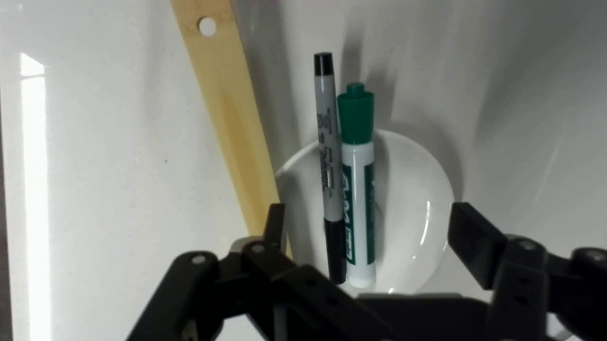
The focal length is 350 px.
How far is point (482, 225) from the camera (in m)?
0.135
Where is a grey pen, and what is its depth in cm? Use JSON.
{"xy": [329, 141], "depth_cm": 18.6}
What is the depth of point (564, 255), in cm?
26.1
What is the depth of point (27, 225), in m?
0.196
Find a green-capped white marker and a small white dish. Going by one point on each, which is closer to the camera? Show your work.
Green-capped white marker: at (354, 101), depth ≈ 17.7 cm
Small white dish: at (414, 192), depth ≈ 21.9 cm
Comparison: 17.7 < 21.9
Answer: green-capped white marker
